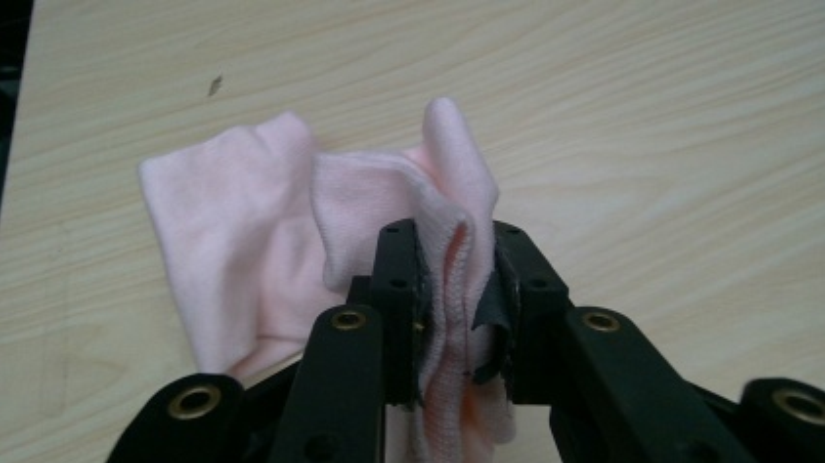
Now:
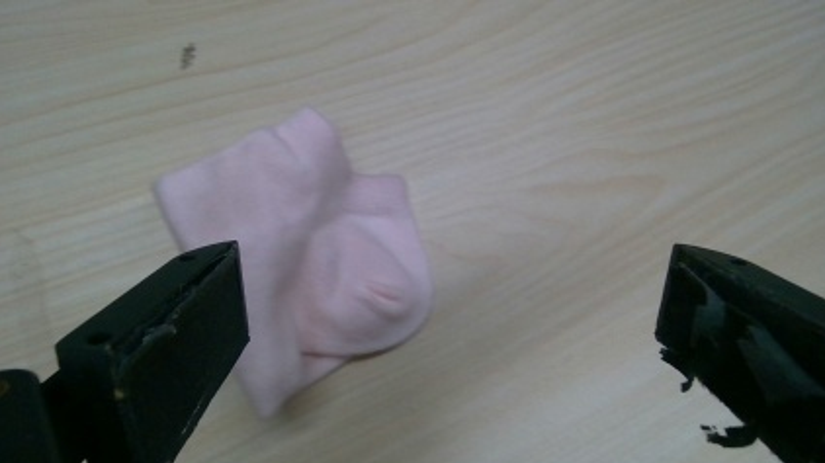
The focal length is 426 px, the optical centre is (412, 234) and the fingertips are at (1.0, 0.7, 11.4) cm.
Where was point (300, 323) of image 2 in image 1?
[259, 303]
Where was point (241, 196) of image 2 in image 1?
[213, 180]
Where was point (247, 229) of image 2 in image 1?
[214, 208]
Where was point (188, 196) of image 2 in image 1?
[164, 176]
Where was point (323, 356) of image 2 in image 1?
[282, 340]
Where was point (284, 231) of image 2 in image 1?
[250, 214]
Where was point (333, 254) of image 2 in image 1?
[300, 242]
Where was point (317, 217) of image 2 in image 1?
[286, 206]
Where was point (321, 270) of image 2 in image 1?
[285, 255]
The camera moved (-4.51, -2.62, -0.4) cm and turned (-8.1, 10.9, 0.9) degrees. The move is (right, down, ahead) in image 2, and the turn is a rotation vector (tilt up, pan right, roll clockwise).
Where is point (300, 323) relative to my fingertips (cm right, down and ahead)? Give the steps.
In image 1: (259, 303)
Lens distortion: small
Without the rotation = (259, 303) rotated by (8.1, -10.9, -0.9) degrees = (163, 249)
Parallax in x = 163 - 300 = -137 px
Pixels from centre = 163 - 412 = -249 px
Depth = (focal length · move right - pixels from centre · move ahead) / parallax = (426 · (-4.51) - (-249) · (-0.4)) / (-137) = (-1921.26 - 99.6) / (-137) = -2020.86 / (-137) = 14.8 cm
Right of the camera = (x - centre x) · depth / focal length = (300 - 412) · 14.8 / 426 = -3.9 cm
Down from the camera = (y - centre y) · depth / focal length = (323 - 234) · 14.8 / 426 = 3.1 cm
Offset = (right, down, depth) - fingertips = (-3.9, 3.1, 14.8) - (1.0, 0.7, 11.4) = (-4.9, 2.4, 3.4) cm
Would the fingertips close on that exact spot? no
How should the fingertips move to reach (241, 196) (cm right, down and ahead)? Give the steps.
In image 1: (213, 180)
Lens distortion: small
Without the rotation = (213, 180) rotated by (8.1, -10.9, -0.9) degrees = (93, 111)
Parallax in x = 93 - 241 = -148 px
Pixels from centre = 93 - 412 = -319 px
Depth = (focal length · move right - pixels from centre · move ahead) / parallax = (426 · (-4.51) - (-319) · (-0.4)) / (-148) = (-1921.26 - 127.6) / (-148) = -2048.86 / (-148) = 13.8 cm
Right of the camera = (x - centre x) · depth / focal length = (241 - 412) · 13.8 / 426 = -5.5 cm
Down from the camera = (y - centre y) · depth / focal length = (196 - 234) · 13.8 / 426 = -1.2 cm
Offset = (right, down, depth) - fingertips = (-5.5, -1.2, 13.8) - (1.0, 0.7, 11.4) = (-6.5, -1.9, 2.4) cm
Would the fingertips close on that exact spot? no
